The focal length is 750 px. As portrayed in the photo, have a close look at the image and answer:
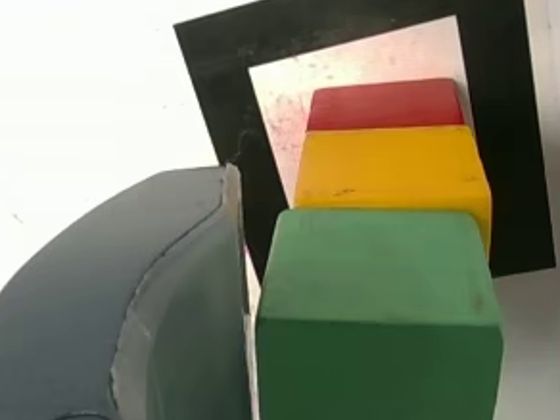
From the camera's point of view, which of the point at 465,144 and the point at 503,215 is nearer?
the point at 465,144

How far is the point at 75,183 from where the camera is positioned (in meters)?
0.251

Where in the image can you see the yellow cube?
(388, 175)

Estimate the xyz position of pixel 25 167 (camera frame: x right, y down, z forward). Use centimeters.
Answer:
(-8.6, -1.4, 25.0)

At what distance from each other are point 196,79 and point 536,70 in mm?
99

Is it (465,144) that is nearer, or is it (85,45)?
(465,144)

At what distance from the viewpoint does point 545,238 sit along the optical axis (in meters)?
0.244

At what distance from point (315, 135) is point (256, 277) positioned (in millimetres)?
84

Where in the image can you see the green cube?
[376,359]

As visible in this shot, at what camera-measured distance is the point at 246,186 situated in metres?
0.246

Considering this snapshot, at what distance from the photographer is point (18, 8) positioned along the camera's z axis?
0.226 metres

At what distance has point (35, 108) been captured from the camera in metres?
0.240

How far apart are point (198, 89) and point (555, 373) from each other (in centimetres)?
15.8

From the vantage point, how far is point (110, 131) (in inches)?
9.50

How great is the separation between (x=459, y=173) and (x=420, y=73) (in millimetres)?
64

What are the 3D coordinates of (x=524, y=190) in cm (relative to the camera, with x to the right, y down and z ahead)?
(7.5, -0.6, 23.7)

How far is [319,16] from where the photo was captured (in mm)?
218

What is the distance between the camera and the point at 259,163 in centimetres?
24.1
